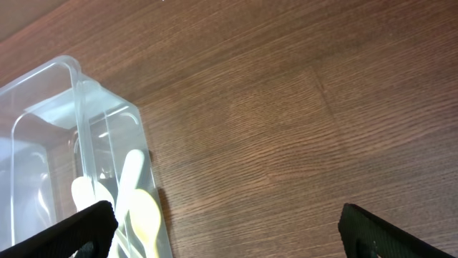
[INFO] tool tip to the pale yellow utensil at (144,208) along axis (centimetres): 10.8
[INFO] the pale yellow utensil at (144,208) side relative to gripper (left/right): left
